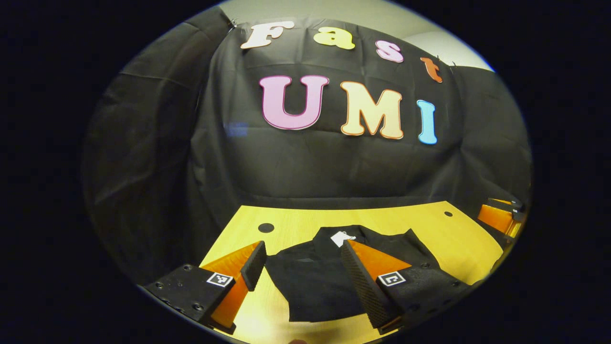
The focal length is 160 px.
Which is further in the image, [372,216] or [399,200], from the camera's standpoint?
[399,200]

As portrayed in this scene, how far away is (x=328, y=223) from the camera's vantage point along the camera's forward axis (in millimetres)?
492

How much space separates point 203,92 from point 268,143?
509mm

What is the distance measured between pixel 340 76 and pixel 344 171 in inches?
20.56

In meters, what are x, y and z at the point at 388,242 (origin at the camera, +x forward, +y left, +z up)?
(0.350, -0.243, -0.227)

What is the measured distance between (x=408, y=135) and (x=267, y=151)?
2.374 ft

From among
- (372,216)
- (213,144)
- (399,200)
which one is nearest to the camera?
(372,216)

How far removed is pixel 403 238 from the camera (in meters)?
0.355

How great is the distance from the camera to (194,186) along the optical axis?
0.617 meters

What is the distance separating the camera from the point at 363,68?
0.523 meters

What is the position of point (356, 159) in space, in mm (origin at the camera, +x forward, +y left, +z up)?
(691, -245, 77)

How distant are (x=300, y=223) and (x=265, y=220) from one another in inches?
4.67

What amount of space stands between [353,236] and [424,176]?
67.2 cm

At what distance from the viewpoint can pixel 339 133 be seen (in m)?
0.651

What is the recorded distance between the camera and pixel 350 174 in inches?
28.24

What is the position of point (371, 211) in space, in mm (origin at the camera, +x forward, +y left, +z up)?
(566, -271, -177)

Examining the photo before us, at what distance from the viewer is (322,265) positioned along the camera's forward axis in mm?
298

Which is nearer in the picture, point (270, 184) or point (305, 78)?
point (305, 78)

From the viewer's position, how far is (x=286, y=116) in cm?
63.5

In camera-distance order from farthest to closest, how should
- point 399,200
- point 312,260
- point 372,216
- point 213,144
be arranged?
point 399,200 > point 213,144 > point 372,216 > point 312,260

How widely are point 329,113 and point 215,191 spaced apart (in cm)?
73.0

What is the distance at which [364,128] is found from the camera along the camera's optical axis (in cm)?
64.2
